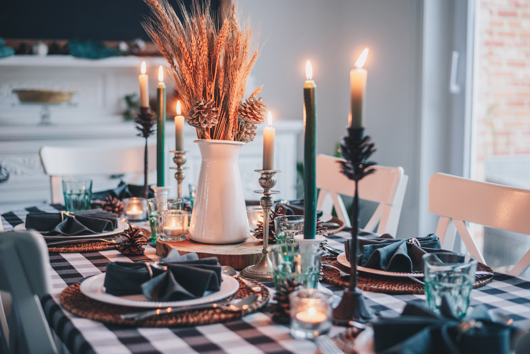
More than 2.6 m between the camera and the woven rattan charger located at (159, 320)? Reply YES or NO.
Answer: NO
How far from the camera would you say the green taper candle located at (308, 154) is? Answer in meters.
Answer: 1.25
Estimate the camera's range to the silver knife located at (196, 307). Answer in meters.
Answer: 1.21
